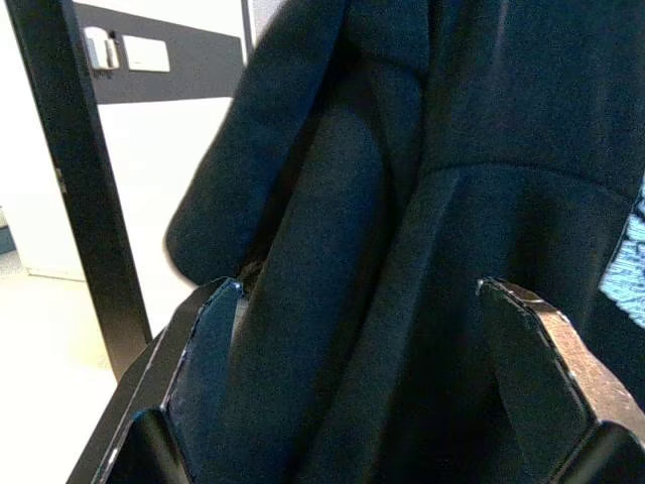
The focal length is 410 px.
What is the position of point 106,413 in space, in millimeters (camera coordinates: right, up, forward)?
(-37, -30, 68)

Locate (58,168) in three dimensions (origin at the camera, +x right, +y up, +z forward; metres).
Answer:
(-0.654, 0.170, 0.996)

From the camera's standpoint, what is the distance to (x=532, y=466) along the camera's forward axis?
78 millimetres

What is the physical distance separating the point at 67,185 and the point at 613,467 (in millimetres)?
1171

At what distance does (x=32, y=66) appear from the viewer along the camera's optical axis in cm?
92.9

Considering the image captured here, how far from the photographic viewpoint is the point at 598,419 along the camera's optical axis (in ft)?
0.21

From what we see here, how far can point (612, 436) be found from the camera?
63 millimetres

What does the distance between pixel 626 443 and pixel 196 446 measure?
69mm

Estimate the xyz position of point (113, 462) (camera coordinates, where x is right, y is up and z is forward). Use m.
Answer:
(-0.031, -0.033, 0.060)

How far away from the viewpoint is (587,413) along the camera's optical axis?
0.07 m

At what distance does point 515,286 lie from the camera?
0.10 metres

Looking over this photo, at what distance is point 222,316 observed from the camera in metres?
0.09

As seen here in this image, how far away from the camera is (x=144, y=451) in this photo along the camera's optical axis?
0.06 metres

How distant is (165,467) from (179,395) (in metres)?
0.01

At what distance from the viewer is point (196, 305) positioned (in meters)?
0.09
